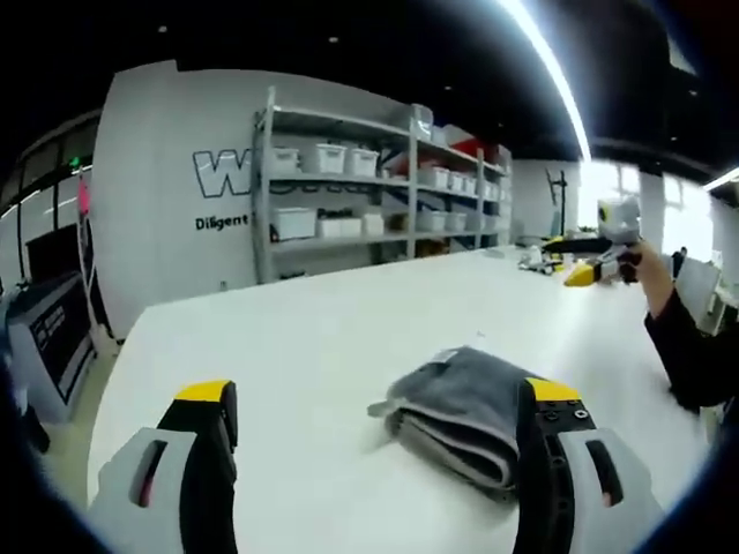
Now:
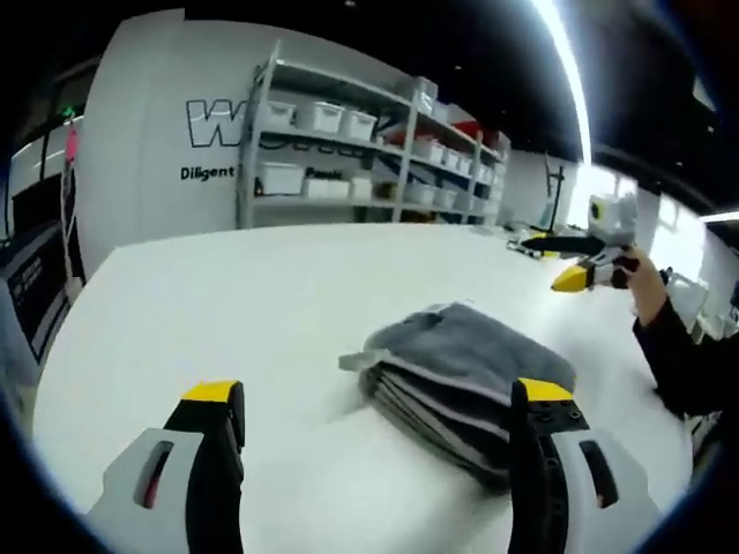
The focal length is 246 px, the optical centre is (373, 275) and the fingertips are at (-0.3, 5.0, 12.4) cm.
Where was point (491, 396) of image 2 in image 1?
[484, 428]
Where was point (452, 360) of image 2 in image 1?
[456, 401]
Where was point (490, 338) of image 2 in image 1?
[489, 376]
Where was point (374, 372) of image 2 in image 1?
[397, 416]
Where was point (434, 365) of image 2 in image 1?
[442, 407]
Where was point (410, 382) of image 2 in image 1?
[424, 422]
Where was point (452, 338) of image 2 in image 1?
[458, 381]
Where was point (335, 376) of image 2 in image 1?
[364, 423]
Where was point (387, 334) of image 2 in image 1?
[405, 383]
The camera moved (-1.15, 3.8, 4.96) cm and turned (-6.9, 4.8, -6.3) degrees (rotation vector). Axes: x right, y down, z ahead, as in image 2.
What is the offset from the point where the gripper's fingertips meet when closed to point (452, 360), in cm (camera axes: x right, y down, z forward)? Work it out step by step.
In image 1: (456, 401)
Lens distortion: too large to triangulate
Depth by eye ≈ 18.1 cm
Right of the camera ≈ 6.3 cm
Down from the camera ≈ 6.8 cm
Offset = (right, down, depth) - fingertips = (6.3, 6.8, 18.1) - (-0.3, 5.0, 12.4) = (6.6, 1.8, 5.7) cm
If I closed now, would that point be between the fingertips? no
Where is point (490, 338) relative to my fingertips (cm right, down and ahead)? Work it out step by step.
In image 1: (489, 376)
Lens distortion: too large to triangulate
Depth by eye ≈ 21.7 cm
Right of the camera ≈ 11.5 cm
Down from the camera ≈ 6.3 cm
Offset = (right, down, depth) - fingertips = (11.5, 6.3, 21.7) - (-0.3, 5.0, 12.4) = (11.8, 1.3, 9.3) cm
If I closed now, would that point be between the fingertips? no
